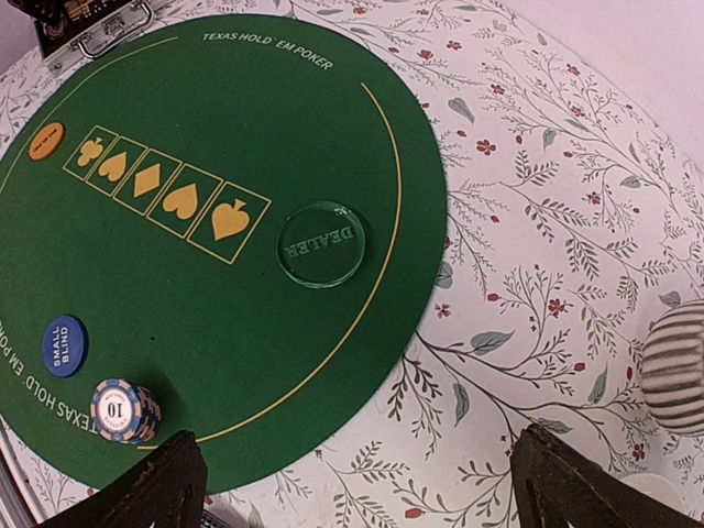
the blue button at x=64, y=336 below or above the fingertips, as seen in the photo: above
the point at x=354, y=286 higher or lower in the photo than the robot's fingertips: higher
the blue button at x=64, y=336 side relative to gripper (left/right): left
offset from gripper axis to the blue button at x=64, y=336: left: 8.7 in, down: 2.3 in
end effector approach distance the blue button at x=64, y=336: 4.6 in
